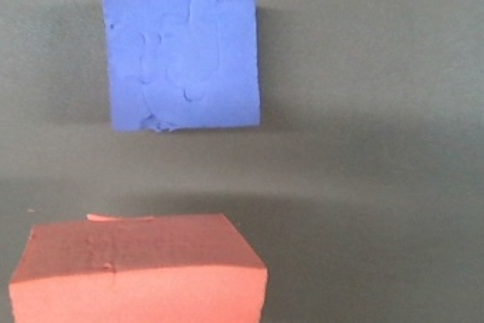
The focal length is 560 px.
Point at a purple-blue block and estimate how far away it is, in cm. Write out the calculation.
Pixel: (180, 39)
Edges: (109, 59), (255, 52)
Size in the image = √((255 - 109)² + (59 - 52)²) = 146 px
Real size ≈ 5.9 cm
Distance from the camera = focal length · real size / size in the image = 560 · 5.9 / 146 = 22.6 cm
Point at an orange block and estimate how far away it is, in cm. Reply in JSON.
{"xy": [139, 310], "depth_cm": 13.1}
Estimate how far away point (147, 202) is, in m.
0.29
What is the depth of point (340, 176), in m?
0.29
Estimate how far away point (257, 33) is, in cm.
28.0
